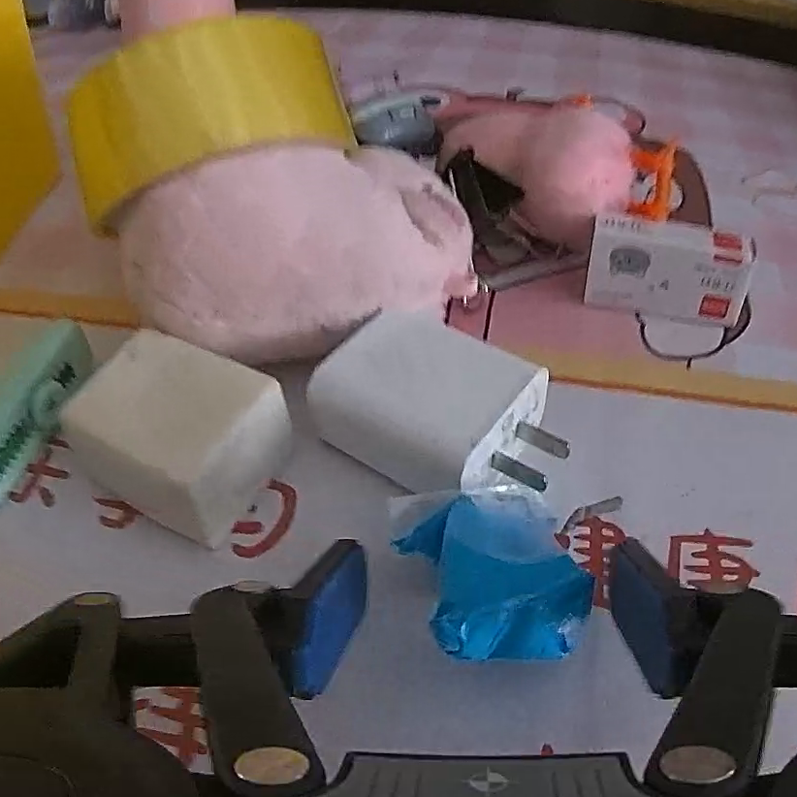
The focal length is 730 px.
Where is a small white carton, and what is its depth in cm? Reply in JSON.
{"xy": [670, 264], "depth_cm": 23.4}
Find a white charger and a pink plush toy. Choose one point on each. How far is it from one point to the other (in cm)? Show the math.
White charger: at (428, 409), depth ≈ 18.2 cm
Pink plush toy: at (277, 254), depth ≈ 18.6 cm
Gap in the image plane ≈ 5.8 cm
Depth gap = 18.6 - 18.2 = 0.4 cm
Total distance = sqrt(gap in the image plane^2 + depth gap^2) = sqrt(5.8^2 + 0.4^2) = 5.8 cm
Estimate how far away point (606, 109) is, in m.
0.374
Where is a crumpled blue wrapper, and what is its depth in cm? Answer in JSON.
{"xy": [505, 589], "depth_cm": 12.6}
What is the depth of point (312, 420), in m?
0.196
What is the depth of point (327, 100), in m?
0.203
